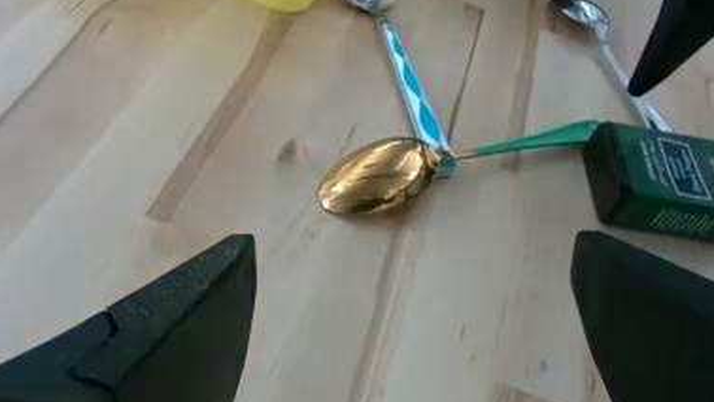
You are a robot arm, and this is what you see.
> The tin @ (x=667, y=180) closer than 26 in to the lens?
yep
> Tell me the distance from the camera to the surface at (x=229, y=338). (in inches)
4 in, roughly.
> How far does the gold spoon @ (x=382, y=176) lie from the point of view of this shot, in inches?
13 in, roughly.
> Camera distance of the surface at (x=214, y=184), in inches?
Somewhere near 12 in.
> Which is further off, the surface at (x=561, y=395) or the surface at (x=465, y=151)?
The surface at (x=465, y=151), by depth.
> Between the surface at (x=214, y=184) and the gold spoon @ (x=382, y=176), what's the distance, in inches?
Around 3 in, point to point.
